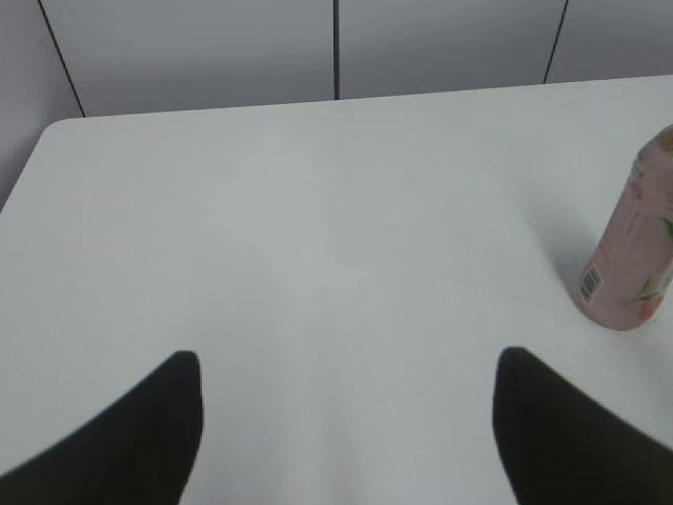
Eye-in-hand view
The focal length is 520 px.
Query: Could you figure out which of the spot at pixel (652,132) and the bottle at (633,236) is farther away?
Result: The spot at pixel (652,132).
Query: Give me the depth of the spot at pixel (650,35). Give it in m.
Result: 0.813 m.
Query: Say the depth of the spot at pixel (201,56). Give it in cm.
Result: 74.8 cm.
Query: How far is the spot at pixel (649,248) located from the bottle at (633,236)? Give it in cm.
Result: 1.3 cm.
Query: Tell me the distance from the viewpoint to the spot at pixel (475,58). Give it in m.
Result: 0.802 m.
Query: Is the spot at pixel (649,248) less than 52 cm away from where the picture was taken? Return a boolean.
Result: True
